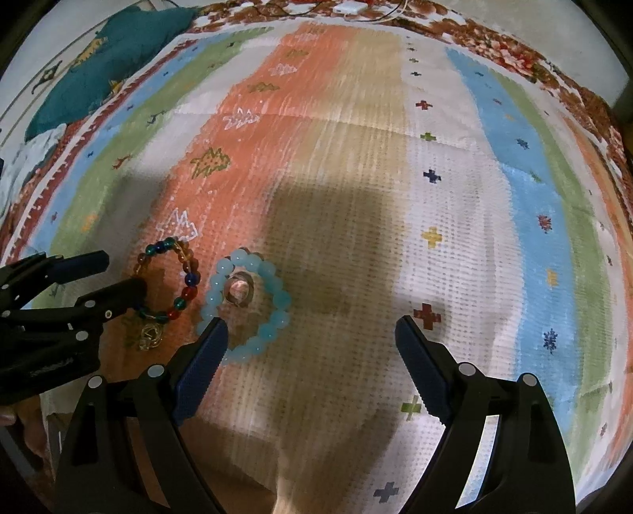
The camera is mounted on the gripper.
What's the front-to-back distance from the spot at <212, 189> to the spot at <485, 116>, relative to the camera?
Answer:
39 millimetres
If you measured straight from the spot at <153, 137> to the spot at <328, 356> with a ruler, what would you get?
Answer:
298 millimetres
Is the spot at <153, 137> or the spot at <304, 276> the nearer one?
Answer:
the spot at <304, 276>
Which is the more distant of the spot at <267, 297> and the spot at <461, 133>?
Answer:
the spot at <461, 133>
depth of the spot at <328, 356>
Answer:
133 millimetres
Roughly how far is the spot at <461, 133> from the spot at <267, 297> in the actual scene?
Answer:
252 millimetres
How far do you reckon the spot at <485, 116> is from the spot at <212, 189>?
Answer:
335 millimetres
